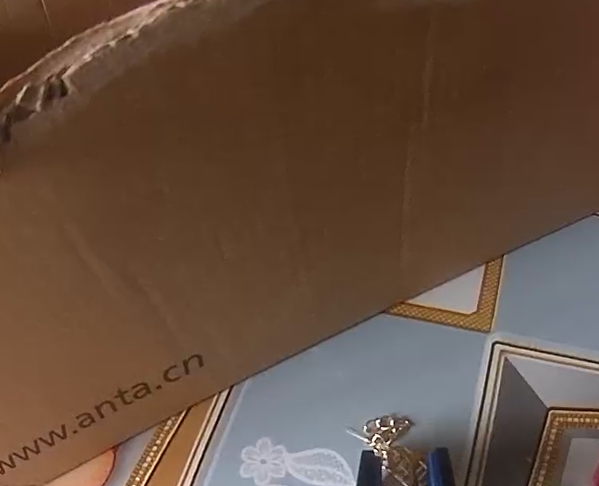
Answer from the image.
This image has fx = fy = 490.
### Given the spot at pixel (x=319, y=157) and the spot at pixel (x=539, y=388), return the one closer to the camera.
The spot at pixel (x=319, y=157) is nearer.

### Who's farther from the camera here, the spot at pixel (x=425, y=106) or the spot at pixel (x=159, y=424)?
Probably the spot at pixel (x=159, y=424).

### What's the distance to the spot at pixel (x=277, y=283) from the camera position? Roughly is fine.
I'd say 12 cm.

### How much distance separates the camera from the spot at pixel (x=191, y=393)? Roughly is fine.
I'd estimate 14 cm.

